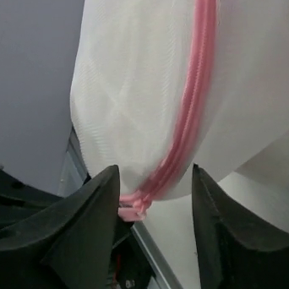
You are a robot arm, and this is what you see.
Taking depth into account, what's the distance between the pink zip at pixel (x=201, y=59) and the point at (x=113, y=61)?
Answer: about 7.1 cm
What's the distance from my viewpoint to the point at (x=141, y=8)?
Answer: about 16.1 cm
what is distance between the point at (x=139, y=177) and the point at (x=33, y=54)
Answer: about 53.0 cm
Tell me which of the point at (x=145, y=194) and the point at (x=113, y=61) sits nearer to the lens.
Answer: the point at (x=145, y=194)
